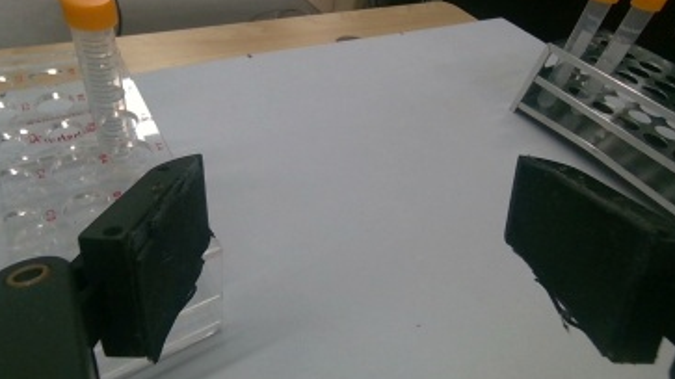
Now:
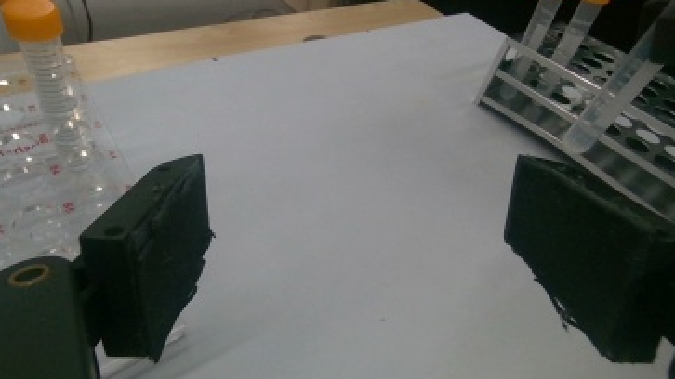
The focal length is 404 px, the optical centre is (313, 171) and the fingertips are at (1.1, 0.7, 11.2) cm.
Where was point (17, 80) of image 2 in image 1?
[67, 69]
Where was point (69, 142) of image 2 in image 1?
[113, 132]
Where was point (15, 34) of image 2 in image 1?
[72, 23]
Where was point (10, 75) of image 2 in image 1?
[59, 64]
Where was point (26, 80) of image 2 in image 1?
[75, 70]
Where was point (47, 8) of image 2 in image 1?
out of view
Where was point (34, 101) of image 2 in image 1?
[82, 90]
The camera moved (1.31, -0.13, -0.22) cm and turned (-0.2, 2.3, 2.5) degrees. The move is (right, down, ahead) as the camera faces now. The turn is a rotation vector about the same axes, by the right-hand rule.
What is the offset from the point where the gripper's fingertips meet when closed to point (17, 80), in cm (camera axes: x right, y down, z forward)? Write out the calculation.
Same point in image 1: (67, 69)
Lens distortion: small
Corrected for the turn = (67, 69) rotated by (0.2, -2.3, -2.5) degrees = (40, 76)
Shift in x = 40 - 17 = 23 px
Pixels from centre = 40 - 313 = -273 px
Depth = (focal length · move right - pixels from centre · move ahead) / shift = (404 · 1.31 - (-273) · (-0.22)) / 23 = (529.24 - 60.06) / 23 = 469.18 / 23 = 20.4 cm
Right of the camera ≈ -15.1 cm
Down from the camera ≈ -4.6 cm
Offset = (right, down, depth) - fingertips = (-15.1, -4.6, 20.4) - (1.1, 0.7, 11.2) = (-16.2, -5.3, 9.2) cm
Would the fingertips close on that exact spot? no
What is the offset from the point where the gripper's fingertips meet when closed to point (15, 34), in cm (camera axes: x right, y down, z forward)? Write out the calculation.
Same point in image 1: (72, 23)
Lens distortion: small
Corrected for the turn = (72, 23) rotated by (0.2, -2.3, -2.5) degrees = (43, 29)
Shift in x = 43 - 15 = 28 px
Pixels from centre = 43 - 313 = -270 px
Depth = (focal length · move right - pixels from centre · move ahead) / shift = (404 · 1.31 - (-270) · (-0.22)) / 28 = (529.24 - 59.4) / 28 = 469.84 / 28 = 16.8 cm
Right of the camera = (x - centre x) · depth / focal length = (15 - 313) · 16.8 / 404 = -12.4 cm
Down from the camera = (y - centre y) · depth / focal length = (34 - 171) · 16.8 / 404 = -5.7 cm
Offset = (right, down, depth) - fingertips = (-12.4, -5.7, 16.8) - (1.1, 0.7, 11.2) = (-13.5, -6.4, 5.6) cm
Would the fingertips close on that exact spot? no
